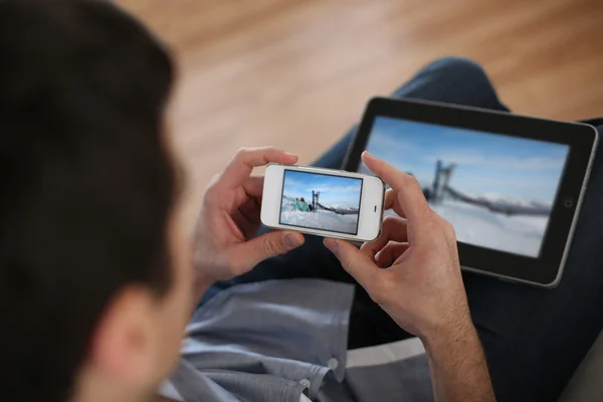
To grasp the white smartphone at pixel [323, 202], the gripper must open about 6.0 centimeters.
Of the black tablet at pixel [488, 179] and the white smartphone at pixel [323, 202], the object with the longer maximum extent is the black tablet.
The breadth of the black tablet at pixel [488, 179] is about 15.7 centimeters.
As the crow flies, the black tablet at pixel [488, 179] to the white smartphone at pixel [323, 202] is 19.0 centimeters.
